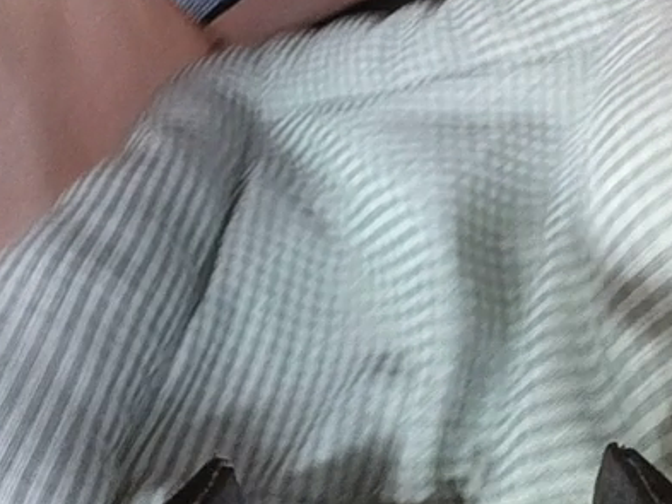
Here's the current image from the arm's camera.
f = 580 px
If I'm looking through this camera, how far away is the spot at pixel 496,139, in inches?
8.6 in
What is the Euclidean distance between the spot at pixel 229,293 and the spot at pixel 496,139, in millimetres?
119 mm
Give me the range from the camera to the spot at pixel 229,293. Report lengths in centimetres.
21.8 cm
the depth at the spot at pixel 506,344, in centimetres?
18.1 cm
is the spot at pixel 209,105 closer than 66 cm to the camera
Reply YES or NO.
YES
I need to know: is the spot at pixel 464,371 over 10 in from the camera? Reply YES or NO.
NO
